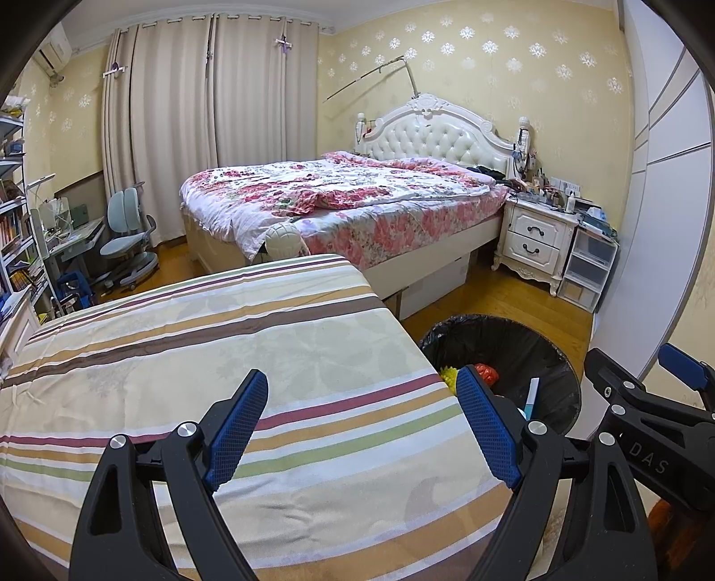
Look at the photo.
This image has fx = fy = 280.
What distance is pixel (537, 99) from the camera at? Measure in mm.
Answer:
1345
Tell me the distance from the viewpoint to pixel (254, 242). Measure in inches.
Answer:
26.5
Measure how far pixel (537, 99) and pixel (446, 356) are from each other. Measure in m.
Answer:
2.238
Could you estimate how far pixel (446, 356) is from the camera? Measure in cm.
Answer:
44.5
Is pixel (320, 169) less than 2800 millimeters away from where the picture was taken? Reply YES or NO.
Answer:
YES.
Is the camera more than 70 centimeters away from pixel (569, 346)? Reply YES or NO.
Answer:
YES.
